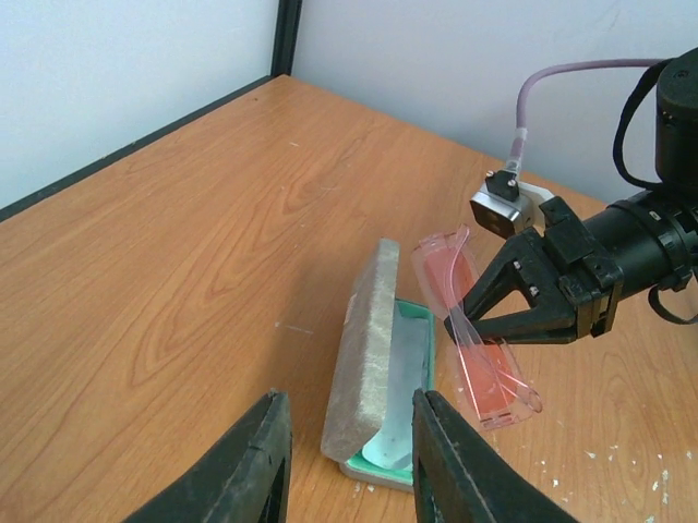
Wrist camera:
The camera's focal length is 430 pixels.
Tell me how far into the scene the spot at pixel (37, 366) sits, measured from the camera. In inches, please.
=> 11.4
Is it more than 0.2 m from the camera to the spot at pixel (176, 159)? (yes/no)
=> Yes
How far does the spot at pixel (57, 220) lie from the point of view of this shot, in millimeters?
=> 387
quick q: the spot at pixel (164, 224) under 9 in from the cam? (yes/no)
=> No
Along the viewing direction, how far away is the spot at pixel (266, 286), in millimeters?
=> 390
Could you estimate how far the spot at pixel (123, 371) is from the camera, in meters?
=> 0.301
